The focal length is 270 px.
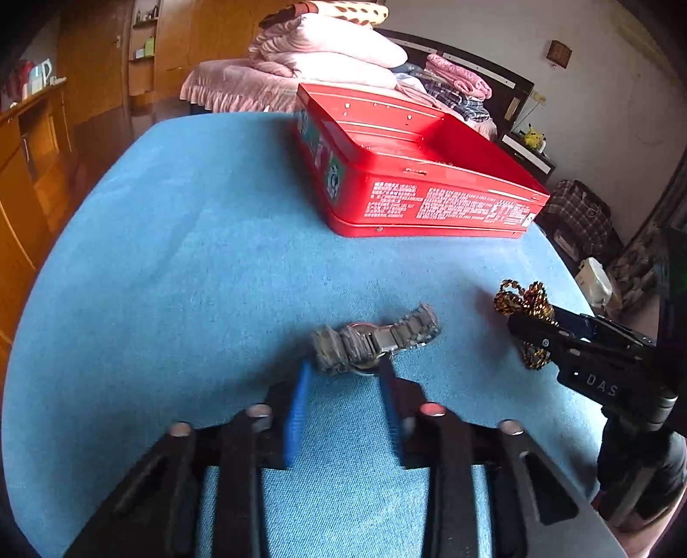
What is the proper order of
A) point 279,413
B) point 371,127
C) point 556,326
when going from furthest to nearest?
point 371,127
point 556,326
point 279,413

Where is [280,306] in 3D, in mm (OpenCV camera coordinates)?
(-35, 15, 143)

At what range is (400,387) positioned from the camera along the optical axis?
0.09 metres

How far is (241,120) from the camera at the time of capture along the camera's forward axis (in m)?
0.31

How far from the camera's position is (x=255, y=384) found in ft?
0.37

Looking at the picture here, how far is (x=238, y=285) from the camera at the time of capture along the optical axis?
0.478 feet

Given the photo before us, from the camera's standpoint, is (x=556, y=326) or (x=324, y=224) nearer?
(x=556, y=326)

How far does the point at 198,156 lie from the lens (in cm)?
23.1

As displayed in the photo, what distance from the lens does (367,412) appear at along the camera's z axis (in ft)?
0.38

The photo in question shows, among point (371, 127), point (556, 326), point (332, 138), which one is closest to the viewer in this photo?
point (556, 326)

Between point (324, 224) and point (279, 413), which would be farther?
point (324, 224)

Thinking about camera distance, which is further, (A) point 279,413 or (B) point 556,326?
(B) point 556,326

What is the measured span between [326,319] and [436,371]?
7.0 cm

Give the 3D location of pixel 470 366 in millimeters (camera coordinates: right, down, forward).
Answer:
(78, 53, 144)

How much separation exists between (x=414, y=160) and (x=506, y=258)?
152 mm

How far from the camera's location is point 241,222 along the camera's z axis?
0.18 meters

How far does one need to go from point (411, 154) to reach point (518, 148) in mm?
1943

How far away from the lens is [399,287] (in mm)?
172

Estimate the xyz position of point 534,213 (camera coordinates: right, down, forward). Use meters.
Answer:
(0.216, -0.077, 0.239)

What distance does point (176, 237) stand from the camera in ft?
0.52

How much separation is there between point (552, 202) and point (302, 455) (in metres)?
2.35

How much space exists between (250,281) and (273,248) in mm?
31

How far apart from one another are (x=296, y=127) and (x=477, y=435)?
0.32 meters
